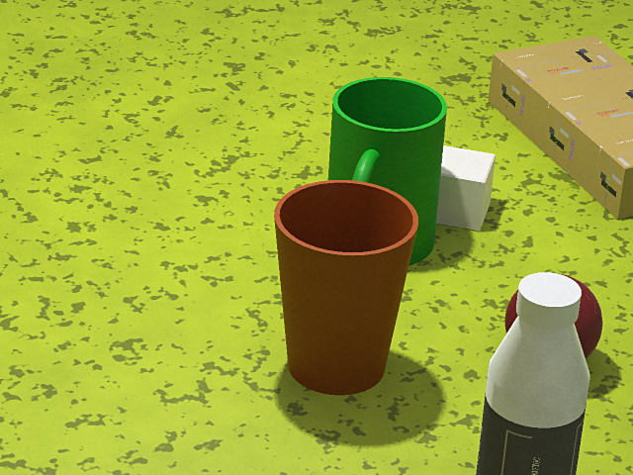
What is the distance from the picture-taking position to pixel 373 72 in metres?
1.50

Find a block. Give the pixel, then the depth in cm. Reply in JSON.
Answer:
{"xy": [465, 188], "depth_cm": 130.3}

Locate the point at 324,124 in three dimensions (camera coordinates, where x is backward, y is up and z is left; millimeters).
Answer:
(-1431, 80, -6)

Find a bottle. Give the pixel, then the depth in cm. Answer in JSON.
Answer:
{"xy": [536, 385], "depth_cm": 97.4}

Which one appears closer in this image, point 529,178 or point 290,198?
point 290,198

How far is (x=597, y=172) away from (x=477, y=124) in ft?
0.41

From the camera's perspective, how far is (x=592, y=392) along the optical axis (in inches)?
46.17

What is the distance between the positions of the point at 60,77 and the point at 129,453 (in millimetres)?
443

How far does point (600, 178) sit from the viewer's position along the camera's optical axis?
1.35m

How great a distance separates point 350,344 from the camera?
1.14 m

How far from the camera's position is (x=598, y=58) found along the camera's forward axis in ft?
4.76

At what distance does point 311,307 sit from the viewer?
3.685 ft

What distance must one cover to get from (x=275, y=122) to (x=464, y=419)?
357 millimetres

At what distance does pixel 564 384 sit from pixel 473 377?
8.09 inches

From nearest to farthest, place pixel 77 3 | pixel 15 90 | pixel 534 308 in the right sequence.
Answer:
1. pixel 534 308
2. pixel 15 90
3. pixel 77 3

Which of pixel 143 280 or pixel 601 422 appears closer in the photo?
pixel 601 422

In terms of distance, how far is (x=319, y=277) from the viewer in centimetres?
110.7

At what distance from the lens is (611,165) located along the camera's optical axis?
4.370 feet

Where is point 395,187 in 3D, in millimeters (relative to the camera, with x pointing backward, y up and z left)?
(-1243, 31, -48)
